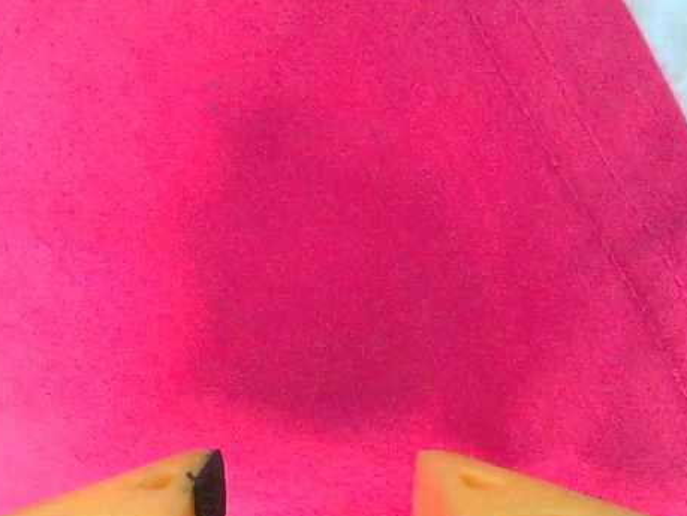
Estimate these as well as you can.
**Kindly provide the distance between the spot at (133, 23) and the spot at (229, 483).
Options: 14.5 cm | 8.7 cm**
8.7 cm

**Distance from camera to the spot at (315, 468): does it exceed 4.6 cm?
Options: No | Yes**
Yes

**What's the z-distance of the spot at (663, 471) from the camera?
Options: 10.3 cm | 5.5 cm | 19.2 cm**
10.3 cm

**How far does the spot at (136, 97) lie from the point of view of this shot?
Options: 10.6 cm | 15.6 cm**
10.6 cm

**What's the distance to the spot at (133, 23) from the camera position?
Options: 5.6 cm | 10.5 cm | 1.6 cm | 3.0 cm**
10.5 cm

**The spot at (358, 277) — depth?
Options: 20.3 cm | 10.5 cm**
10.5 cm

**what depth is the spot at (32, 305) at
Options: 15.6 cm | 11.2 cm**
11.2 cm

